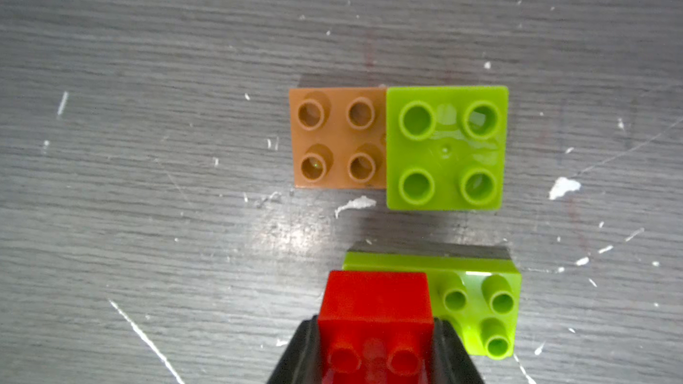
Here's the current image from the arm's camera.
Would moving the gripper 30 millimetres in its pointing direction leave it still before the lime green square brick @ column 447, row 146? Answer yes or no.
no

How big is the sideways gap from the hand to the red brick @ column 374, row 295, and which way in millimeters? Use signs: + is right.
-4

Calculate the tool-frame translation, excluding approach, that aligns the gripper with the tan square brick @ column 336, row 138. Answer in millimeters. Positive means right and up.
(-17, 45)

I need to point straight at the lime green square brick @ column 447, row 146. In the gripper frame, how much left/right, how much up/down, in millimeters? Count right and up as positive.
(15, 51)

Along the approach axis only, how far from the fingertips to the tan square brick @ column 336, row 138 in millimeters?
32

